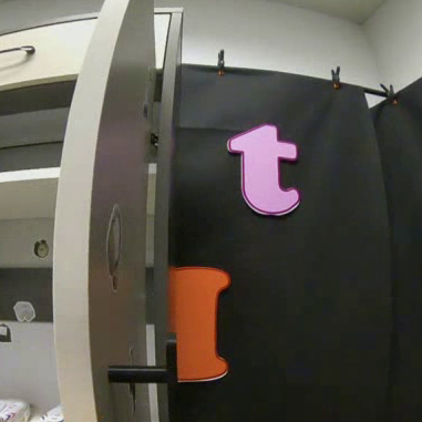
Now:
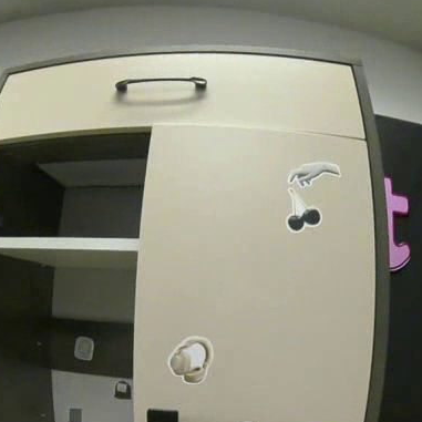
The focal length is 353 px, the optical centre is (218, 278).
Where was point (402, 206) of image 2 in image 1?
[289, 152]
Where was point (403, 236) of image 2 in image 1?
[291, 181]
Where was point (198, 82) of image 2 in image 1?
[28, 49]
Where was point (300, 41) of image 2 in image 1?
[222, 14]
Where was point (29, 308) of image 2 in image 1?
out of view
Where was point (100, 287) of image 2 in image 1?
out of view
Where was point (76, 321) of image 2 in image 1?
out of view
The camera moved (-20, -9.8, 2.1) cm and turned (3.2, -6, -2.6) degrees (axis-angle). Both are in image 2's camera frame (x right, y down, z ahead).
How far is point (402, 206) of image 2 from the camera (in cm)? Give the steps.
Match in image 1: (289, 152)
Lens distortion: too large to triangulate
Depth ~ 81.5 cm
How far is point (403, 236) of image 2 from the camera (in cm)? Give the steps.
Match in image 1: (291, 181)
Lens distortion: too large to triangulate
Depth ~ 81.3 cm
